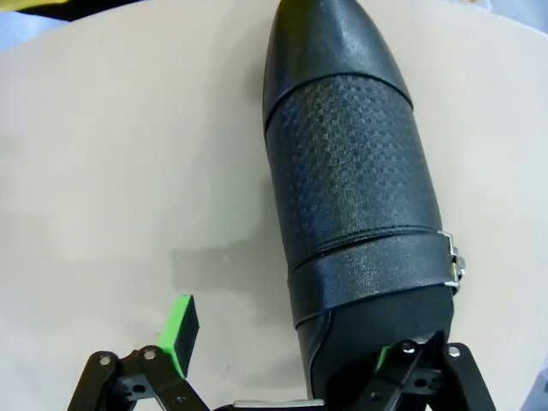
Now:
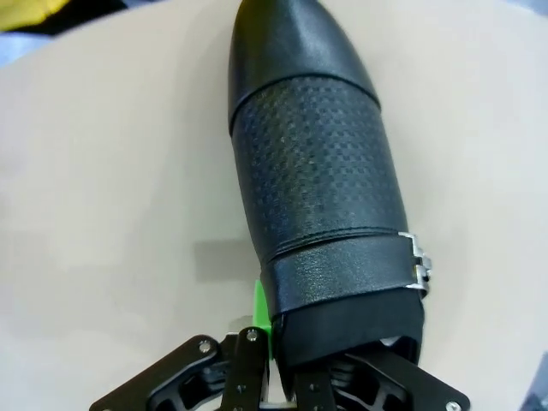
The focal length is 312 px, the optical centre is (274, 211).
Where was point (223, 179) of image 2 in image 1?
[250, 177]
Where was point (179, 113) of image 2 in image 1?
[208, 107]
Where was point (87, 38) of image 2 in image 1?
[114, 23]
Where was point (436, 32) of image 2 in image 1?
[462, 46]
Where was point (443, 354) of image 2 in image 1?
hidden
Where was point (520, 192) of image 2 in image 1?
[531, 206]
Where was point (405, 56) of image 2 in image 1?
[433, 68]
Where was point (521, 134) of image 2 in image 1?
[536, 150]
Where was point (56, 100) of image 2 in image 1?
[77, 85]
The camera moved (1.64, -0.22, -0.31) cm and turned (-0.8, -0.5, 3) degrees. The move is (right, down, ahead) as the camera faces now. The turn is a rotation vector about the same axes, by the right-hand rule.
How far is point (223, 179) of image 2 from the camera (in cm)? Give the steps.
Same point in image 1: (250, 177)
Lens distortion: small
With the camera's turn undone = (250, 177) rotated by (0.8, 0.5, -3) degrees = (251, 174)
Shift in x = 251 - 223 = 28 px
Pixels from centre = 251 - 274 = -23 px
Depth = (focal length * move right - pixels from centre * move ahead) / shift = (312 * 1.64 - (-23) * (-0.31)) / 28 = (511.68 - 7.13) / 28 = 504.55 / 28 = 18.0 cm
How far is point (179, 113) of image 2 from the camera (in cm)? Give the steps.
Same point in image 1: (208, 107)
Lens distortion: too large to triangulate
Depth by eye ~ 17.1 cm
